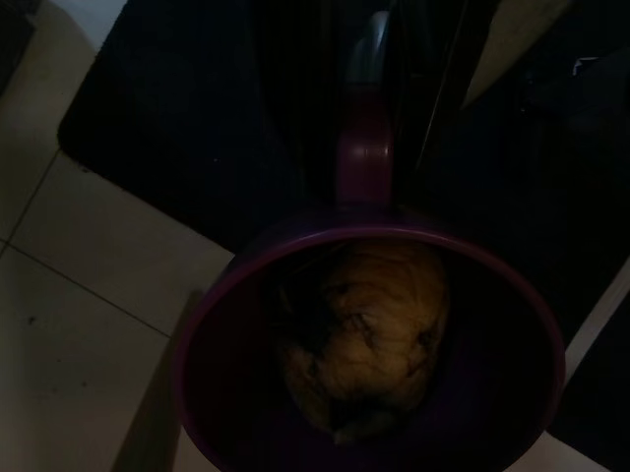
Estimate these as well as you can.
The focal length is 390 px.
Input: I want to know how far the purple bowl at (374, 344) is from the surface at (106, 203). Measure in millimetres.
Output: approx. 568 millimetres
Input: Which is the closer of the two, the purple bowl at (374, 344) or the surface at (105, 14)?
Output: the purple bowl at (374, 344)
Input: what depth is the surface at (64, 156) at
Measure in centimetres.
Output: approx. 56 centimetres
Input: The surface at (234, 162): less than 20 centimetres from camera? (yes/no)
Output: no
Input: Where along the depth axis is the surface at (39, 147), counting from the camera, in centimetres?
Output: approx. 56 centimetres
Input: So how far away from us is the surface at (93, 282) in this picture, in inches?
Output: approx. 23 inches
